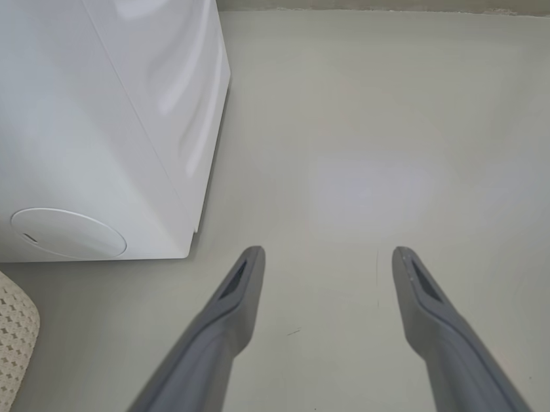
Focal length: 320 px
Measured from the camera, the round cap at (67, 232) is 13.7 inches away.
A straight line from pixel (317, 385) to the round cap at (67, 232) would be 11.4 inches long.
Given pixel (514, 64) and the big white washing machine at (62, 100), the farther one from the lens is pixel (514, 64).
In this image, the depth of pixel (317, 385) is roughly 12.3 inches.
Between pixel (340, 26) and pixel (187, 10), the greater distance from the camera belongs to pixel (340, 26).
